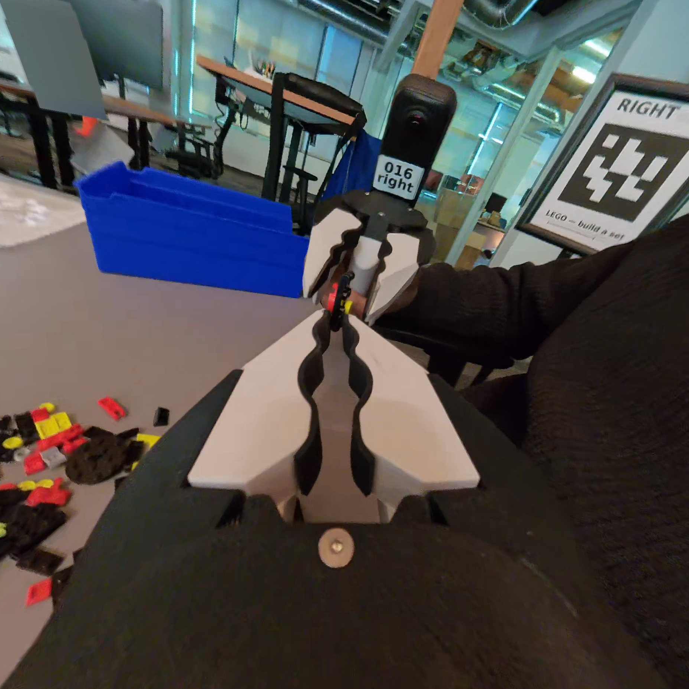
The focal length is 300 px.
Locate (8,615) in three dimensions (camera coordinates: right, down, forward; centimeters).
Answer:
(-15.0, 12.0, 13.1)

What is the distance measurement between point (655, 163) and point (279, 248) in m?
0.750

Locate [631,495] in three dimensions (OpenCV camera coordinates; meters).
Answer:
(0.154, 0.082, 0.162)

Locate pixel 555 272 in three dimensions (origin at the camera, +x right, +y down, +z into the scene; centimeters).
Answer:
(25.9, -8.8, 37.0)

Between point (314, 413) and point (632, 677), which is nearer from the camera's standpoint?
point (632, 677)

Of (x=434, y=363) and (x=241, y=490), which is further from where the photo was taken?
(x=434, y=363)

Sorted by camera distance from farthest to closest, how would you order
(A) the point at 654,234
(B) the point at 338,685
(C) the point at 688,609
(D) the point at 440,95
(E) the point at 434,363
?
(E) the point at 434,363 → (A) the point at 654,234 → (D) the point at 440,95 → (C) the point at 688,609 → (B) the point at 338,685

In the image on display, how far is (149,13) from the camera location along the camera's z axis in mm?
4082

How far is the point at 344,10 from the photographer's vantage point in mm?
4649

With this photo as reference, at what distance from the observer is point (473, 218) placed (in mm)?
3605

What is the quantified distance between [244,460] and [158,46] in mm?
6590

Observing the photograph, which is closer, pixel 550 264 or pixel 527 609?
pixel 527 609

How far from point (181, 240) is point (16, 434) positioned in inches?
10.59

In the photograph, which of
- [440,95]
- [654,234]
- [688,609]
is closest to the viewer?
[688,609]

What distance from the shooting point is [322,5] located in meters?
4.620

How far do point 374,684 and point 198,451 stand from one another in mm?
53

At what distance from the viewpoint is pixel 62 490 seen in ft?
0.559

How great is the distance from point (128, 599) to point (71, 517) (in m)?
0.182

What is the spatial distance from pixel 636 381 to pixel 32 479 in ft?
1.272

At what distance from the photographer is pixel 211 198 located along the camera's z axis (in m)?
0.537

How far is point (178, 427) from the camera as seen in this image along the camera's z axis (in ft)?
0.249

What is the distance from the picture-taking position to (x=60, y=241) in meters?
0.409

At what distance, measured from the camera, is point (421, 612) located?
43 mm
